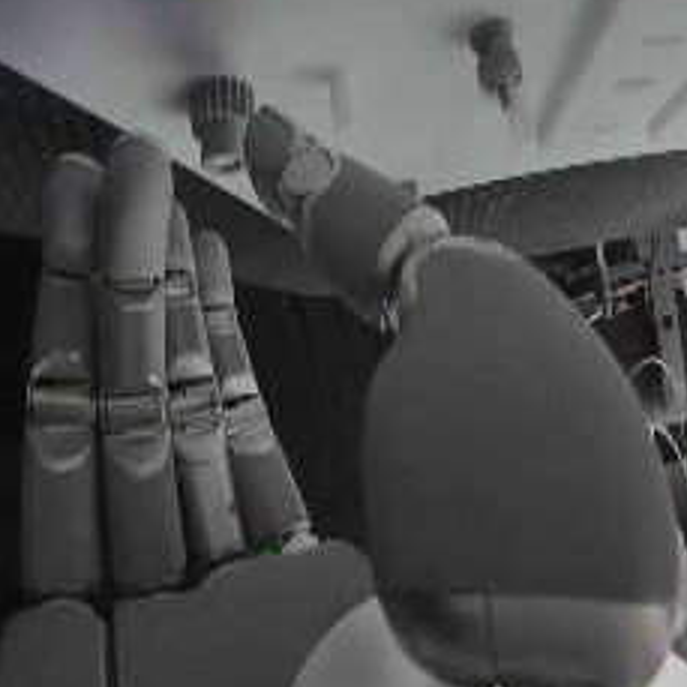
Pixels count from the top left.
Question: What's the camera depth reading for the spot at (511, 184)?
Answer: approximately 10.4 inches

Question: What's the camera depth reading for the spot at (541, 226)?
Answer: approximately 15.8 inches

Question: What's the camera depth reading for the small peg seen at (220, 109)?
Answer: approximately 4.3 inches

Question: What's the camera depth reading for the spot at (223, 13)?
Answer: approximately 3.4 inches

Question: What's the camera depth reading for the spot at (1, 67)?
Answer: approximately 3.2 inches

